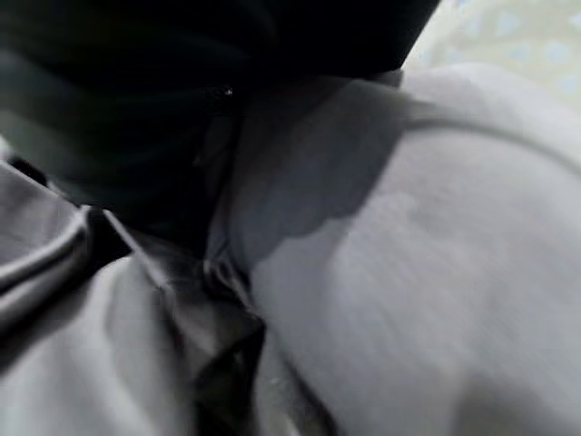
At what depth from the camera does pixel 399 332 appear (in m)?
0.047

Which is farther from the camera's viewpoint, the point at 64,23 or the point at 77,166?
the point at 77,166

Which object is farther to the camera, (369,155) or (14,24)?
(369,155)

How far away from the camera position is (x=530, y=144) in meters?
0.065

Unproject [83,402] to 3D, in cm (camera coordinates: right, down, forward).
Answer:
(-4.6, 4.1, 6.9)

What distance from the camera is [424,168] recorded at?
2.42 inches

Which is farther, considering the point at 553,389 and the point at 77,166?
the point at 77,166

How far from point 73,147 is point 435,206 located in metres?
0.074

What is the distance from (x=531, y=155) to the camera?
6.6 centimetres

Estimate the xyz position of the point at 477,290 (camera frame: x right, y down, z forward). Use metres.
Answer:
(0.037, 0.011, 0.054)

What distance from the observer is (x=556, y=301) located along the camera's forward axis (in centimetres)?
4.5

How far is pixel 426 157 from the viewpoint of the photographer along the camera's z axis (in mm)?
62

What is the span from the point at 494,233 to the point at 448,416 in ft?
0.131

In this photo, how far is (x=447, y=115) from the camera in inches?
2.59

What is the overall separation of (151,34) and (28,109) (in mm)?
35

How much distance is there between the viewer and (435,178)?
6.1 cm

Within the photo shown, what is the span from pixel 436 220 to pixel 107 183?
0.234ft

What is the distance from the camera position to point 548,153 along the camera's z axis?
65mm

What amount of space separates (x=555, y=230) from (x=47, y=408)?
12.2 cm

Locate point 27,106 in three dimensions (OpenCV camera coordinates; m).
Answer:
(-0.047, -0.024, 0.054)
